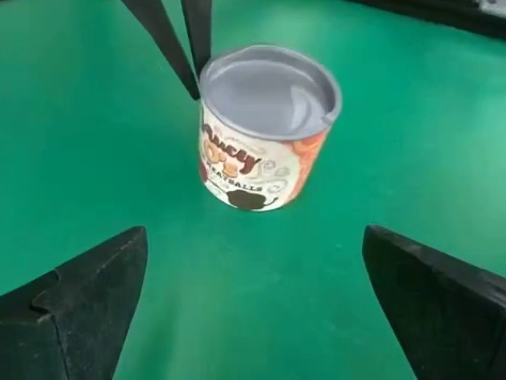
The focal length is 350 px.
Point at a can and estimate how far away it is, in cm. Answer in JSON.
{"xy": [271, 95], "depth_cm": 15.6}
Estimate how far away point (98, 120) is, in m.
0.212
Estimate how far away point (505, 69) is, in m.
0.290
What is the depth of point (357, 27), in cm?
30.4
